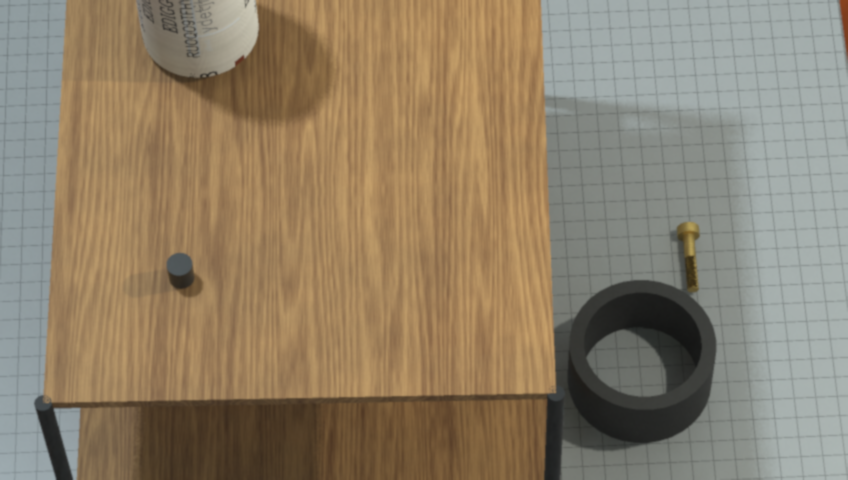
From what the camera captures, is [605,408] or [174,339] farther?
[605,408]

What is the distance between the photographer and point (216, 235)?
1677 mm

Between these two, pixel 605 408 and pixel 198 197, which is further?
pixel 605 408

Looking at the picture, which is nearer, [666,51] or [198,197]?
[198,197]

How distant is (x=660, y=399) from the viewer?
74.82 inches

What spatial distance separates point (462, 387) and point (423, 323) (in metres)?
0.045

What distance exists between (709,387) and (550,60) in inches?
11.29

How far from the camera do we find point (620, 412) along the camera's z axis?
6.254 feet

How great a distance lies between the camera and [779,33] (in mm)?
2097

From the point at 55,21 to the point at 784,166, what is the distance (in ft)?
1.717

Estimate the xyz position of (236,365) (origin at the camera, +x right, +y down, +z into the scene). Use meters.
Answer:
(-0.103, 0.069, 1.636)

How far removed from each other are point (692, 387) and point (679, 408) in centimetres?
1.6

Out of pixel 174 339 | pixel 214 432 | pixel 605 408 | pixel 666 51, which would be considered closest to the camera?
pixel 174 339

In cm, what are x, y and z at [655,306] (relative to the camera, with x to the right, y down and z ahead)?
(15.2, 4.4, 195.3)

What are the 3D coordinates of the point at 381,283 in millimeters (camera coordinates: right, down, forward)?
(-24, 24, 1660)

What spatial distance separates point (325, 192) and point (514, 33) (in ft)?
0.501

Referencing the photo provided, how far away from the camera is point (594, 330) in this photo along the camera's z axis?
6.412ft

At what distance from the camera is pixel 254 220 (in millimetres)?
1682

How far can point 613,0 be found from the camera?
2.113 meters

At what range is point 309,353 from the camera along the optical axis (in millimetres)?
1639

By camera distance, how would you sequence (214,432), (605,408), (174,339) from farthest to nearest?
(605,408) → (214,432) → (174,339)

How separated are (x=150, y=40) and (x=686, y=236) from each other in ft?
1.496

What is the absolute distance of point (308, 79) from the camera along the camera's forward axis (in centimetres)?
172.9
